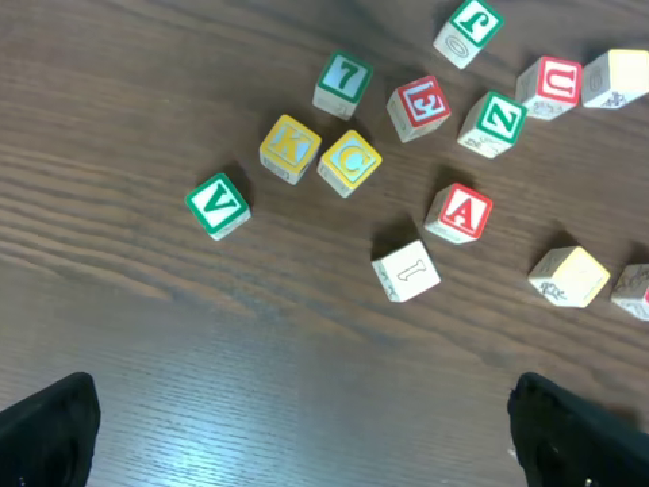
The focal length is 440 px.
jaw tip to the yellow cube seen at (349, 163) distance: 20.9 cm
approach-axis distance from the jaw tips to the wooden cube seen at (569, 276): 17.6 cm
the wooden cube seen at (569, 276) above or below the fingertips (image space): above
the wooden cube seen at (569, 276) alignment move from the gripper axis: 17.6 cm to the right; 7.2 cm down
